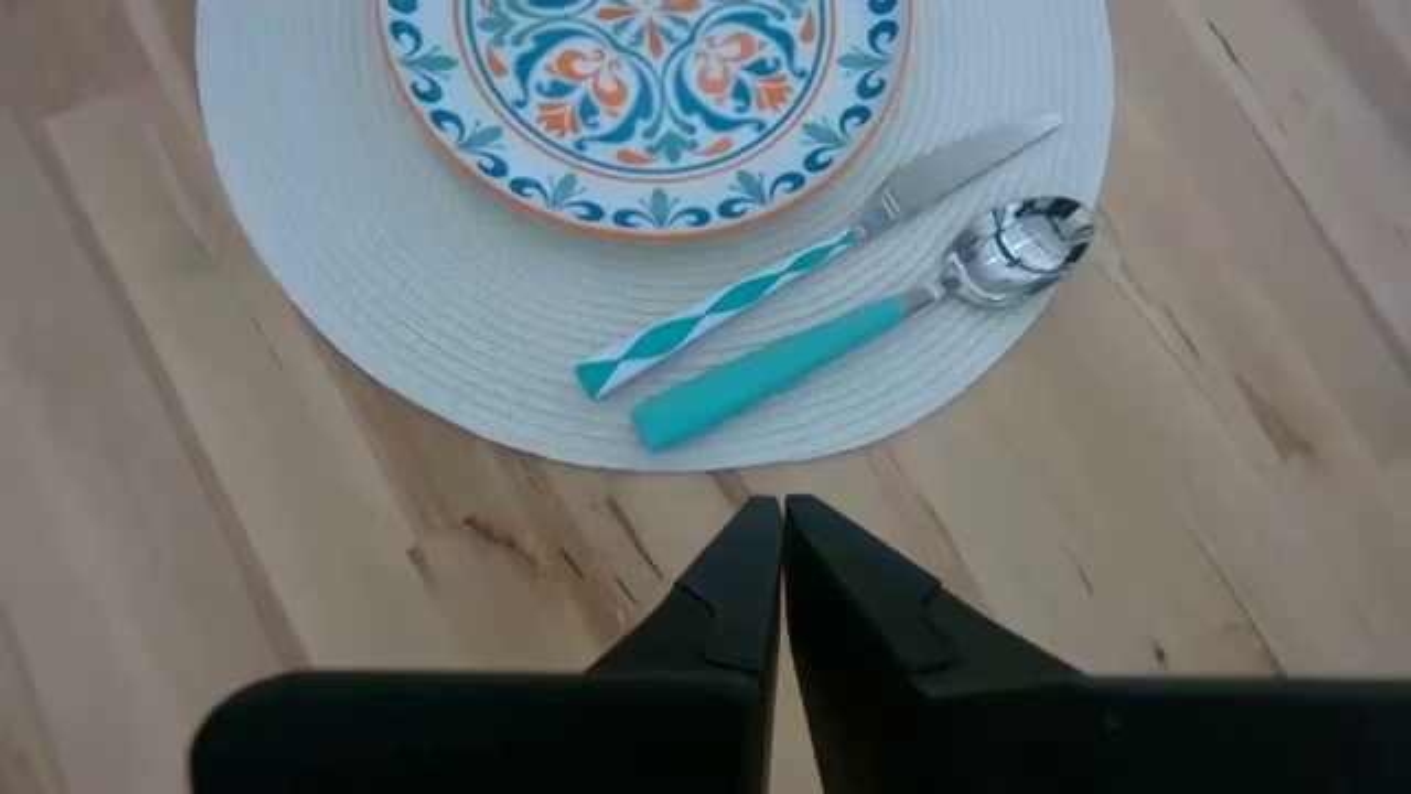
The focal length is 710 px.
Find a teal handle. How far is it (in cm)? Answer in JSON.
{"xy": [722, 393], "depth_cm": 25.5}
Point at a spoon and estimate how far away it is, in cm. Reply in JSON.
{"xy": [1021, 243], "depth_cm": 26.3}
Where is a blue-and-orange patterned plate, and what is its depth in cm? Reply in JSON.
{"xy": [653, 117], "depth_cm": 27.4}
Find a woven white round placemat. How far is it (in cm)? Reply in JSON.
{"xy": [457, 294], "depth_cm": 26.2}
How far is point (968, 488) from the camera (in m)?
0.272
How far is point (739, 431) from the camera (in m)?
0.264
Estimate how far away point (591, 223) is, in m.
0.254
